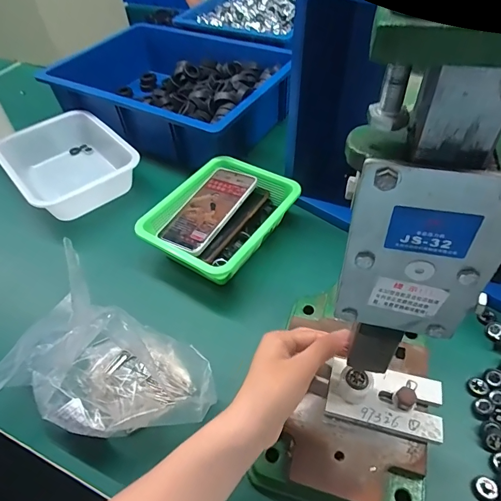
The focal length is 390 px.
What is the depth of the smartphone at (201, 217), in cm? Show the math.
Edges: (244, 173), (177, 247)
True size across the line of sight ≈ 14.6 cm
Size in the image = √((244 - 177)² + (247 - 173)²) = 100 px
Distance from the camera = focal length · true size / size in the image = 390 · 14.6 / 100 = 56.9 cm
